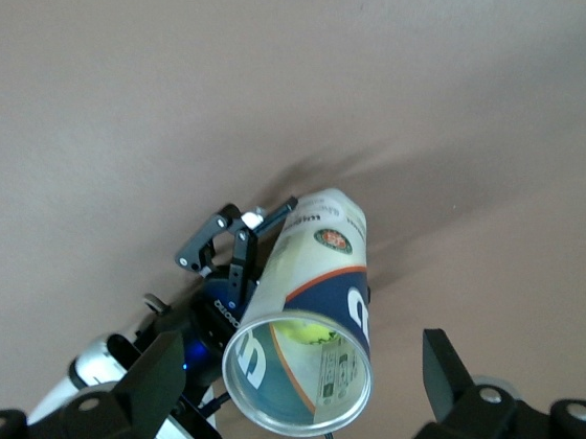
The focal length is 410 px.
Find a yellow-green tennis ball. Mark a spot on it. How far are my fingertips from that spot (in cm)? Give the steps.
Where the fingertips would meet: at (304, 337), depth ~ 16.4 cm
Yellow-green tennis ball: at (302, 332), depth ~ 26.6 cm
Ahead = object depth - fingertip depth = 26.6 - 16.4 = 10.2 cm
Right of the fingertips ~ -0.8 cm
Down from the fingertips ~ 3.5 cm
Distance = sqrt(ahead**2 + right**2 + down**2) = sqrt(10.2**2 + (-0.8)**2 + 3.5**2) = 10.8 cm
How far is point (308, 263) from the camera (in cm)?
25.6
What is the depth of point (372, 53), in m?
0.352
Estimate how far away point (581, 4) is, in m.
0.336
